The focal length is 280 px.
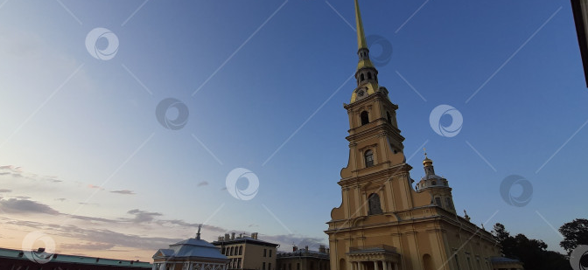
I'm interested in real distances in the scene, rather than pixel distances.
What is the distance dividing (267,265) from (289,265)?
15.0ft

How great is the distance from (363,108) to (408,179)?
34.0ft

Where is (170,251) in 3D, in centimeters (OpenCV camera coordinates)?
(-1772, 1664, 3989)

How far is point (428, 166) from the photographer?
1903 inches

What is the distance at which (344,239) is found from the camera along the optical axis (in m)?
28.5

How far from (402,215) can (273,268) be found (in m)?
38.3

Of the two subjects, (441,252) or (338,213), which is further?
(338,213)

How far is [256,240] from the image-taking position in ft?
180

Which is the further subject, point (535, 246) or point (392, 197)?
point (535, 246)

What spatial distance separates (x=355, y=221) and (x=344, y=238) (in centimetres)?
214

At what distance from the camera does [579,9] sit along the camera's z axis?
330 inches

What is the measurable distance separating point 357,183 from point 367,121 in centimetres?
796

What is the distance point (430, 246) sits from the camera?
23570 mm

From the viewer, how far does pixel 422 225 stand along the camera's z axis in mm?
24513

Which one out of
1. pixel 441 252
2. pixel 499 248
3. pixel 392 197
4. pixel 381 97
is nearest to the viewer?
pixel 441 252

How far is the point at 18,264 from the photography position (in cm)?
4633

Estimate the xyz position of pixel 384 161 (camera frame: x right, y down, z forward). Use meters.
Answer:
(9.45, 2.69, 28.85)

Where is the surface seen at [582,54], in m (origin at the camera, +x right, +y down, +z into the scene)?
(10.22, -2.87, 9.80)

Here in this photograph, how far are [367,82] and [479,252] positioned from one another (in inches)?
939

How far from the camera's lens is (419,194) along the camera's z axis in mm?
25879

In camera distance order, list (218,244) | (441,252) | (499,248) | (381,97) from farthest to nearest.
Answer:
(218,244) → (499,248) → (381,97) → (441,252)

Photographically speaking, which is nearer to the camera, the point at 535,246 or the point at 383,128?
the point at 383,128

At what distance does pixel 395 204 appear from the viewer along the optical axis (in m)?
26.8
